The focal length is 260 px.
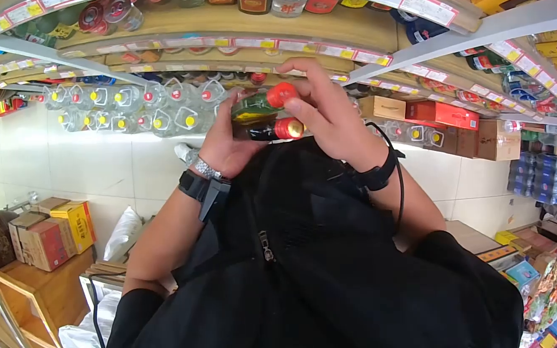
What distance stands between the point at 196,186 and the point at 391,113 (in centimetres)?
106.7

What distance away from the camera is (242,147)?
1.362 ft

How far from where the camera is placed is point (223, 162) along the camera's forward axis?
1.285ft

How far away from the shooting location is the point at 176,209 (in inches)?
15.31

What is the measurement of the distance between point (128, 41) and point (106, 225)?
1432 mm

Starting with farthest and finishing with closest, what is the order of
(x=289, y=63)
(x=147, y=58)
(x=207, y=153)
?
(x=147, y=58) > (x=207, y=153) > (x=289, y=63)

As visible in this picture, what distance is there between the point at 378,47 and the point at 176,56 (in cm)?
61.2

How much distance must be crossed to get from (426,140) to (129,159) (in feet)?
6.035

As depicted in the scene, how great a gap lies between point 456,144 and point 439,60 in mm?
907

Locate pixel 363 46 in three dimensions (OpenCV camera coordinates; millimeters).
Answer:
(200, -286, 511)

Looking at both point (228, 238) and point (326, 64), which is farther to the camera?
point (326, 64)

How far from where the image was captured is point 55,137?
1295mm

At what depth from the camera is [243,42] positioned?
1.650ft

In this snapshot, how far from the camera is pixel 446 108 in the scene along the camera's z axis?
970mm

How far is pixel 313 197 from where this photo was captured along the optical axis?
337 mm

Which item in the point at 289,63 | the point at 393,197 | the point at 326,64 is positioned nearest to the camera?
the point at 289,63

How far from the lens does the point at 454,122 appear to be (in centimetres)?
98.3

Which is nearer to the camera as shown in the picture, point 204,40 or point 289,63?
point 289,63

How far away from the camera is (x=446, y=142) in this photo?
1.290 m

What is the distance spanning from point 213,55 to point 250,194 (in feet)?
1.879

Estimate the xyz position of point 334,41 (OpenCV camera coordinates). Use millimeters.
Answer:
(130, -289, 501)

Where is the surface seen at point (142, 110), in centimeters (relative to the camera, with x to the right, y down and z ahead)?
(-71.0, -33.2, 118.5)

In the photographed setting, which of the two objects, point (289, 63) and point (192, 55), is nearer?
point (289, 63)
